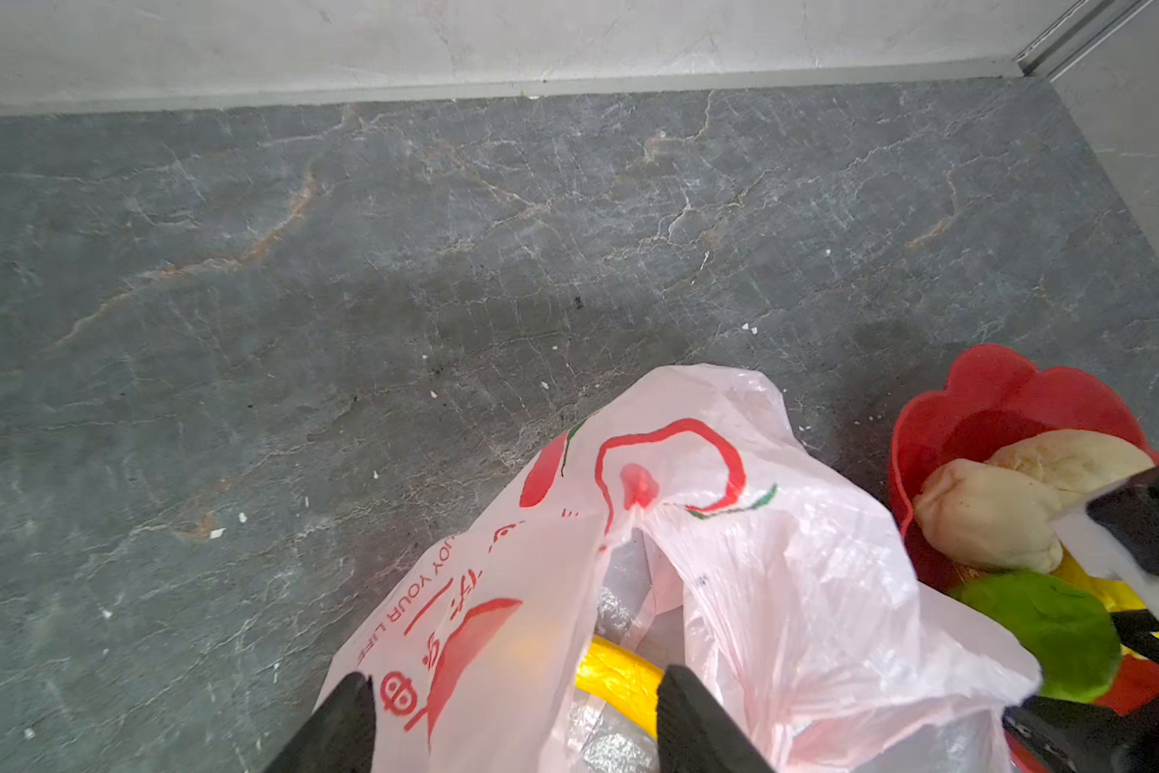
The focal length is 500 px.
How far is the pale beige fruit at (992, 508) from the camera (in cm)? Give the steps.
Physical span: about 5.9 cm
Opposite edges: (979, 568), (1001, 468)
Span in the image = sqrt((1001 - 979)^2 + (568 - 468)^2) = 102 px
Depth = focal length * physical span / span in the image = 500 * 5.9 / 102 = 28.9 cm
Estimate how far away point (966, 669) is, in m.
0.155
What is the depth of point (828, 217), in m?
0.415
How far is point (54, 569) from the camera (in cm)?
25.1
